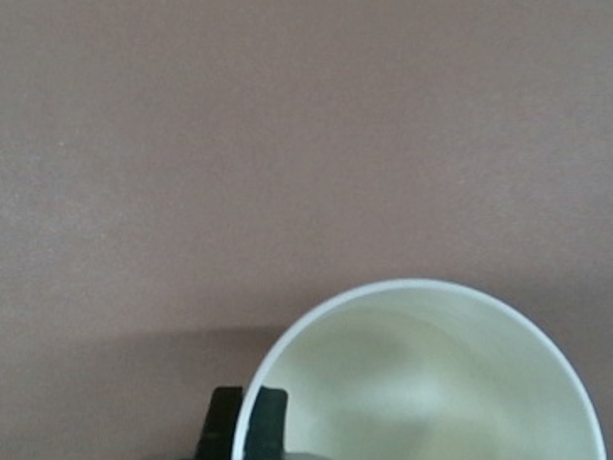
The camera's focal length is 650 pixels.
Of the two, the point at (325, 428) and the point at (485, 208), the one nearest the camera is the point at (325, 428).
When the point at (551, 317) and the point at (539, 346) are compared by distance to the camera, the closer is the point at (539, 346).
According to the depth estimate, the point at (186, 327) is 0.23 metres from the camera.
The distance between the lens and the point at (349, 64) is 0.25 metres.
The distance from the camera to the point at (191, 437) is 0.23 metres.
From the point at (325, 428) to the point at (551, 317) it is 0.10 metres.
